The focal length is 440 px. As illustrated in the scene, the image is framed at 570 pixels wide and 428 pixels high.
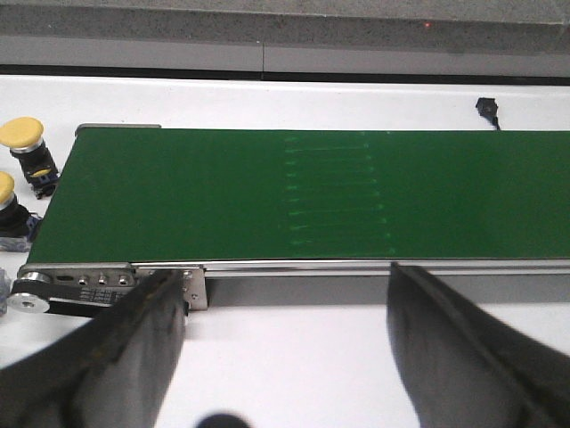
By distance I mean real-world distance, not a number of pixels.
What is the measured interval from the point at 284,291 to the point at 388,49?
0.347m

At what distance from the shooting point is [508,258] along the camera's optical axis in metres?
0.340

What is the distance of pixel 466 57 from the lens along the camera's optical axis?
1.897 feet

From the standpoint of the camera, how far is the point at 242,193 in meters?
0.373

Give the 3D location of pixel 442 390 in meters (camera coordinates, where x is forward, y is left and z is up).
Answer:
(0.089, -0.032, -0.039)

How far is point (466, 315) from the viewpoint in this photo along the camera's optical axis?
8.6 centimetres

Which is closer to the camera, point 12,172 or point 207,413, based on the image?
point 207,413

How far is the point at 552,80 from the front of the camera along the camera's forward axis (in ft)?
2.018

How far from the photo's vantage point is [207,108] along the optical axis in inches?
21.61

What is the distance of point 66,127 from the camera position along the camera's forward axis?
51.3cm

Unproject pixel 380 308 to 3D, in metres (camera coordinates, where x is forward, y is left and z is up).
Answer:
(0.383, -0.083, -0.100)

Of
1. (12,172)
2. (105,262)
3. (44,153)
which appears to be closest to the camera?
(105,262)

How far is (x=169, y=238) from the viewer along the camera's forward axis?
34.0cm

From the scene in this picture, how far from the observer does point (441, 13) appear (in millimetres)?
533

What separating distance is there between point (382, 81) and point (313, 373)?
1.362 ft

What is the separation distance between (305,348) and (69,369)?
1.014 ft

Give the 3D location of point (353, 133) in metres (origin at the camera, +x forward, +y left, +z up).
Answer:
(0.427, -0.066, 0.060)

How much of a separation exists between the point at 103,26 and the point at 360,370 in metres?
0.477

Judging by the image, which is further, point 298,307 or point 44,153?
point 44,153

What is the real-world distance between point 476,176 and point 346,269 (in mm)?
157

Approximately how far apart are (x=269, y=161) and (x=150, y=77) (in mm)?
285

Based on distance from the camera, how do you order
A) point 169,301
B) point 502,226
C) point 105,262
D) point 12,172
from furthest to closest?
point 12,172 → point 502,226 → point 105,262 → point 169,301
